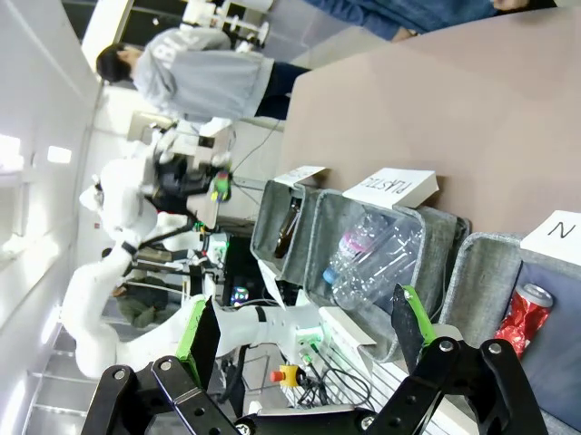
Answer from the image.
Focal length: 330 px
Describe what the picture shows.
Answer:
A sideways view of a lab shows a black gripper with green edging in front of gray fabric bins holding bottles and a can beside a tan table, with a white robot arm and people in the background.
Estimate the camera's range to the red can at (525, 318). Roughly is fine.
Answer:
about 28 cm
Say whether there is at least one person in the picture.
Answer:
Yes, there is.
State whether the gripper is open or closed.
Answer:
It is open.
